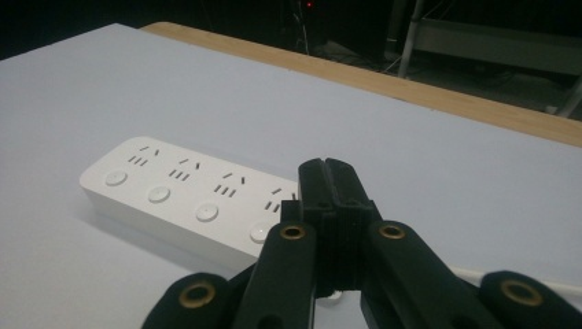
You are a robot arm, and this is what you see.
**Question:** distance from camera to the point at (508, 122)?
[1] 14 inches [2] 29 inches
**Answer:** 1

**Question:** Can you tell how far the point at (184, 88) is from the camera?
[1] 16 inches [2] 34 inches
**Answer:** 1

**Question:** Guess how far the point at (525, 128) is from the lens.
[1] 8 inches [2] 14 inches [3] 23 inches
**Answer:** 2

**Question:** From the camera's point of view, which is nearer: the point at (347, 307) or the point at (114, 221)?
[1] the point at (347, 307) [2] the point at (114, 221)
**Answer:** 1

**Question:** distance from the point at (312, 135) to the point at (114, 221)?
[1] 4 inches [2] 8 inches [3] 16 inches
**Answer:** 2

